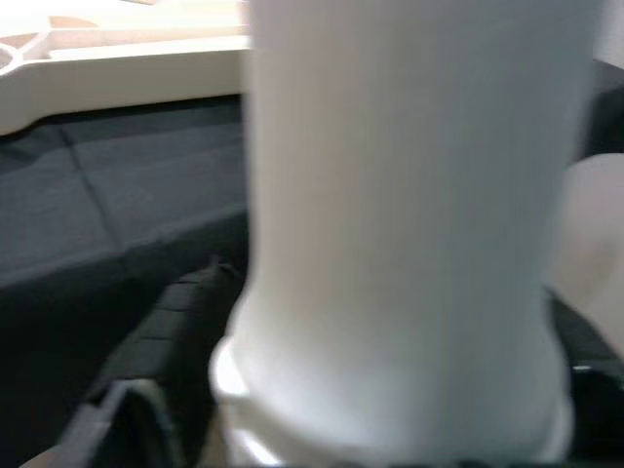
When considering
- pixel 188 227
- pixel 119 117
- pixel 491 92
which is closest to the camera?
pixel 491 92

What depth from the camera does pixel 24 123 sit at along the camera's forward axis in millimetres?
232

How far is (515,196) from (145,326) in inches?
2.53

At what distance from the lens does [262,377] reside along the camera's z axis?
2.38 inches

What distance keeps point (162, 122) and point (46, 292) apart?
0.13 m

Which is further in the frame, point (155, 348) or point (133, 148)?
point (133, 148)

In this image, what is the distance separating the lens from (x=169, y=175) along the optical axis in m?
0.21

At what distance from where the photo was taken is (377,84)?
0.05 metres

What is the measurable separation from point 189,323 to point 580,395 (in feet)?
0.21

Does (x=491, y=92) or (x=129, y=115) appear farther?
(x=129, y=115)

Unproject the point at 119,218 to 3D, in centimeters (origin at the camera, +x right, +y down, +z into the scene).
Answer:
(-9.2, -0.7, 18.7)

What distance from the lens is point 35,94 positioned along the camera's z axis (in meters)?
0.23

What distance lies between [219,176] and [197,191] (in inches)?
0.68

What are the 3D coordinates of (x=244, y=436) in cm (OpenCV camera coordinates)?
(-1.1, 3.2, 6.2)

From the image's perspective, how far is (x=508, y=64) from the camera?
0.175ft

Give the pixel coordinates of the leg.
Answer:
(410, 225)

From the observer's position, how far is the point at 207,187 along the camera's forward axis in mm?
208

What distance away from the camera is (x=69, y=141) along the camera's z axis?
0.23 meters
